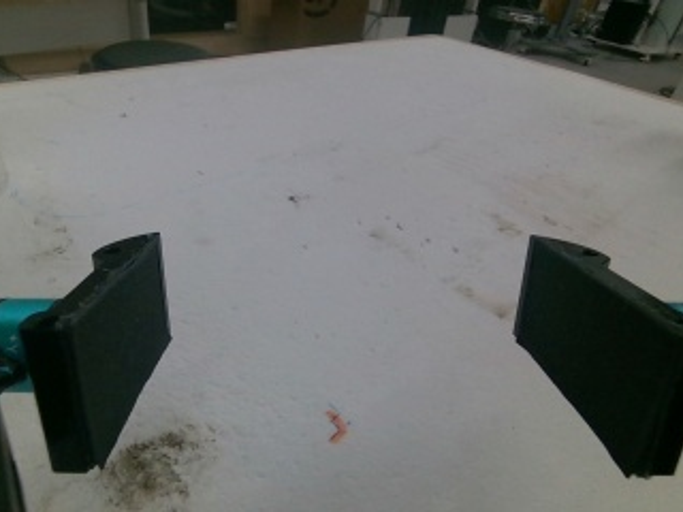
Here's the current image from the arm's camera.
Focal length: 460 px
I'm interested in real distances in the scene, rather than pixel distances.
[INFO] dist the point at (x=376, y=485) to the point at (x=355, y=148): 9.2 in.
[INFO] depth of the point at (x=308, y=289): 7.7 in.
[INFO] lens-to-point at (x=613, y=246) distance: 10.3 in.
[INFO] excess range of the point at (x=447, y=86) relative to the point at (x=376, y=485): 13.3 in.
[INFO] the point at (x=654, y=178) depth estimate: 13.8 in.
